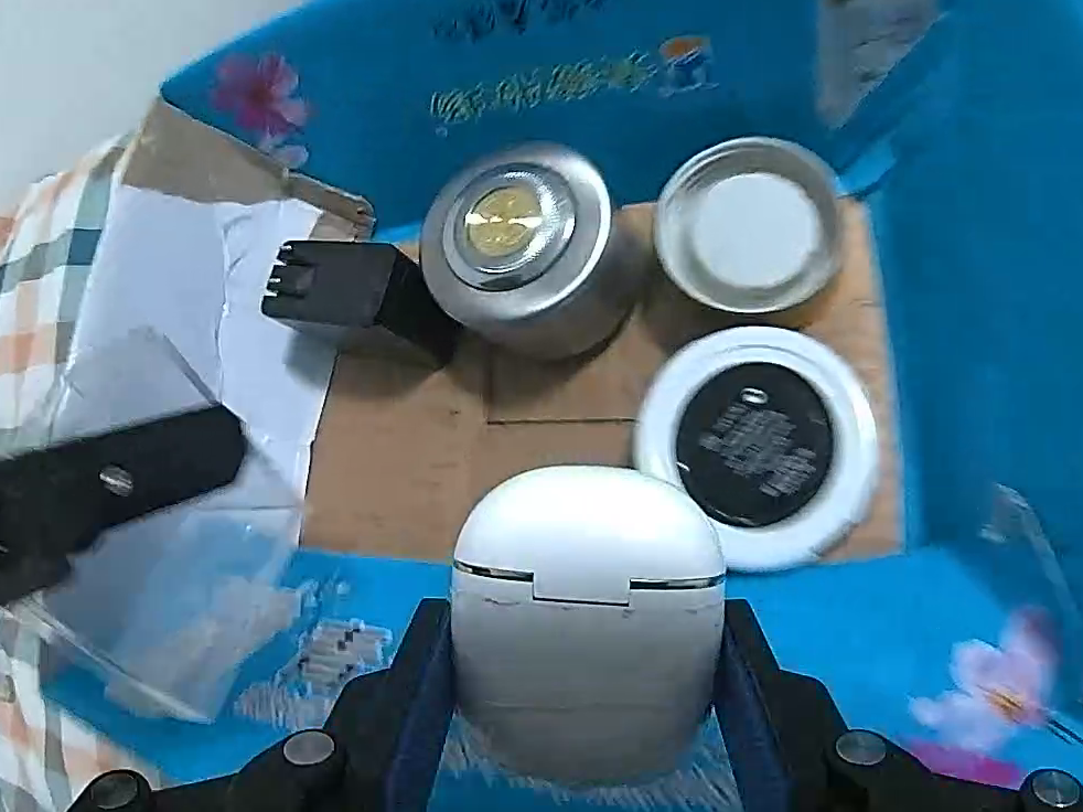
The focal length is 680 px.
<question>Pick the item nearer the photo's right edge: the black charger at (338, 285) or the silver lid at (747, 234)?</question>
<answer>the silver lid</answer>
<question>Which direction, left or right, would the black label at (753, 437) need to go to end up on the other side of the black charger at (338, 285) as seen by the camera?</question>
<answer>left</answer>
